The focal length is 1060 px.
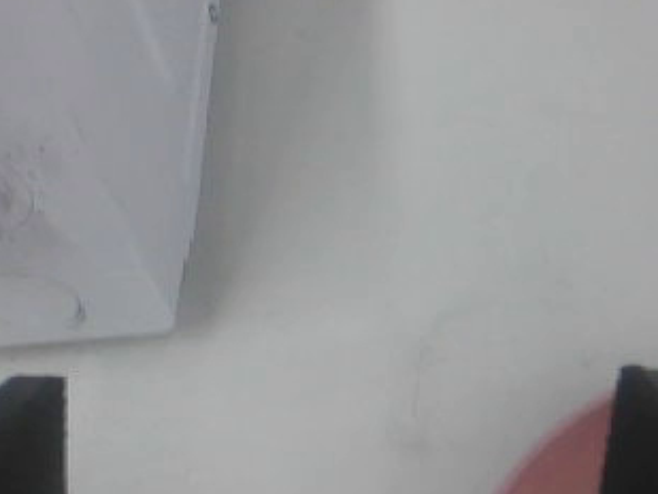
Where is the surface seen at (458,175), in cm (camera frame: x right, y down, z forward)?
(5.3, -2.9, 43.3)

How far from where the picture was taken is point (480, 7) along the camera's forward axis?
1.597ft

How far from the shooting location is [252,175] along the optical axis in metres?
0.449

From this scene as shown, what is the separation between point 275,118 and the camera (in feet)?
1.528

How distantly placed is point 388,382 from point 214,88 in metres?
0.173

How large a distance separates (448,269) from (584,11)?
0.494 ft

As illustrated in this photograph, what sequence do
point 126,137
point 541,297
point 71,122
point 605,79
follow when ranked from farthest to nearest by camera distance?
point 605,79 > point 541,297 > point 126,137 > point 71,122

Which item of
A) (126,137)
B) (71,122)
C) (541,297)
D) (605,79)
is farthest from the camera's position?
(605,79)

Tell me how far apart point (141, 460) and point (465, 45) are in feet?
0.749

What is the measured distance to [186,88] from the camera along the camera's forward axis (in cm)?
42.3

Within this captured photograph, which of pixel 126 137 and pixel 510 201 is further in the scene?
pixel 510 201

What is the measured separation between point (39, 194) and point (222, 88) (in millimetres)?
172

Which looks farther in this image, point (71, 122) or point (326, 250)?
point (326, 250)

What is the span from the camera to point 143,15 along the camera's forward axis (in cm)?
37.3

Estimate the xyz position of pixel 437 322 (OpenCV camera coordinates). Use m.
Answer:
(0.040, 0.028, 0.395)

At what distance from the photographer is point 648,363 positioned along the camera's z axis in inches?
14.67

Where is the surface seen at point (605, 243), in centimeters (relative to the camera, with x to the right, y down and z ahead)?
(10.5, -0.1, 40.4)

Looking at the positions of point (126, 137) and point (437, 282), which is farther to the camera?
point (437, 282)

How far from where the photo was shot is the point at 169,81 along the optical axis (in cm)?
40.0

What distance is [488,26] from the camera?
1.571 feet

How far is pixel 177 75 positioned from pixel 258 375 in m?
0.120

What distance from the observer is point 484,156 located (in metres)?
0.436

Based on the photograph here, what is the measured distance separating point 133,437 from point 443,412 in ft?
0.364
